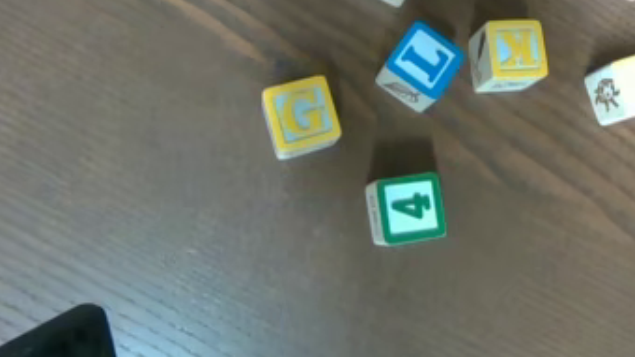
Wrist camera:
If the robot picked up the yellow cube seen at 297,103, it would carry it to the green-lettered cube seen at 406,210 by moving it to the right in the frame.
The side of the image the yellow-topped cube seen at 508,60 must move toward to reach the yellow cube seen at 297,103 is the left.
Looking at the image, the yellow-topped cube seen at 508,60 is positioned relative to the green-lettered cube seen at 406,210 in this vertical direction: up.
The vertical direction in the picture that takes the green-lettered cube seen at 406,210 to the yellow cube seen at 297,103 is up.
